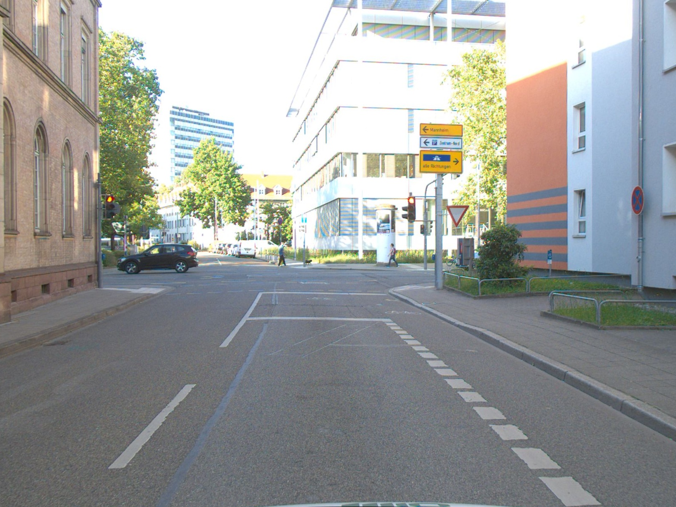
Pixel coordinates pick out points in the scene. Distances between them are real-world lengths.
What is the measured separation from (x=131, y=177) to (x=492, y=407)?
4473cm

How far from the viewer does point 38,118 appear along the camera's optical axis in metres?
17.8

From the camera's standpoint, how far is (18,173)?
1623 cm

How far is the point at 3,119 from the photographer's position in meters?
13.8

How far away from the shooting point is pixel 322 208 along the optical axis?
7128cm

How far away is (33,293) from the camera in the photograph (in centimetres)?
1707

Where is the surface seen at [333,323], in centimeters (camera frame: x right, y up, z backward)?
(-9, -136, -1404)

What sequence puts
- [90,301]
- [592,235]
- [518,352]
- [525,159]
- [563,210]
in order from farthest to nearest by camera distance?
[525,159] > [563,210] > [592,235] > [90,301] > [518,352]

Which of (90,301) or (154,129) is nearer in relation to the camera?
(90,301)

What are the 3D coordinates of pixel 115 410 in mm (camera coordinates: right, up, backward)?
(-2151, -1448, -6667)

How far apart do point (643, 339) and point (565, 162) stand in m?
14.8

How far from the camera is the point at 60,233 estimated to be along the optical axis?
20185 mm

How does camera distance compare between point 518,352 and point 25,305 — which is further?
point 25,305

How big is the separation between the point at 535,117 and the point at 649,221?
1286 cm

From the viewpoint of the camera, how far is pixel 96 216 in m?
25.6

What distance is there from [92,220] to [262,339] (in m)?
15.7

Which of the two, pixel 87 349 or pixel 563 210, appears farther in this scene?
pixel 563 210

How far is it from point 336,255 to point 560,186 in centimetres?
3267

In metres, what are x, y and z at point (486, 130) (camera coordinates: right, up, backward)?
(9.47, 7.48, -43.10)

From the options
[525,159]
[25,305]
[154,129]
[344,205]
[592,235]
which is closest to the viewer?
[25,305]

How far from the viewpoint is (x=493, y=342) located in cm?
1150

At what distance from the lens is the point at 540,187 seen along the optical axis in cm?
2597

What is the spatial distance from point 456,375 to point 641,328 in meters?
4.79
